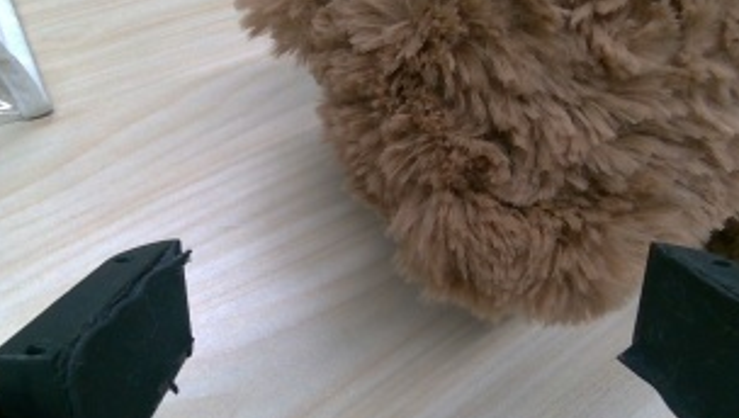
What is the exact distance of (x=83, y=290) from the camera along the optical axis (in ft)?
0.231

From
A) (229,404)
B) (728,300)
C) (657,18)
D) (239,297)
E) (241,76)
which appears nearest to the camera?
(728,300)

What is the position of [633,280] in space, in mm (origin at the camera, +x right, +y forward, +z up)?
(56, 112, -15)

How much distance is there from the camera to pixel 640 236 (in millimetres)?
112

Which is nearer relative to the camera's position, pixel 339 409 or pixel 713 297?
pixel 713 297

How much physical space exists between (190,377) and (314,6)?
11.1cm

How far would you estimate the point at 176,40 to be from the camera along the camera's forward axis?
0.813 feet

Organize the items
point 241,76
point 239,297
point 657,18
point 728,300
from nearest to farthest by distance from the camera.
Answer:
point 728,300 < point 657,18 < point 239,297 < point 241,76

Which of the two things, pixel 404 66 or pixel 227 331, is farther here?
pixel 227 331

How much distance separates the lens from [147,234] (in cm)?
18.4

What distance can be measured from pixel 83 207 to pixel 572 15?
16.9cm

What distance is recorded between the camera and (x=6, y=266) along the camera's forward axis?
0.562 feet

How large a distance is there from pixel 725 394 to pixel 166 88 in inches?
8.72

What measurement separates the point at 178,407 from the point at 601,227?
0.124 meters

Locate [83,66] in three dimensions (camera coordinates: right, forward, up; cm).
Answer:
(-12.4, 23.1, 6.1)

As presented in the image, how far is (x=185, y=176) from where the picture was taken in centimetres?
20.2

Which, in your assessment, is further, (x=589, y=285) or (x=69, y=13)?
(x=69, y=13)

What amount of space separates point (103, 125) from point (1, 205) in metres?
0.049

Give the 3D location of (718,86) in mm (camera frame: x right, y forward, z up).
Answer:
(70, 107, 25)

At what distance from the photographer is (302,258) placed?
0.609 feet

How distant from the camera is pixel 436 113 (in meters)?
0.112

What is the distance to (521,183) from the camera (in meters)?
0.110
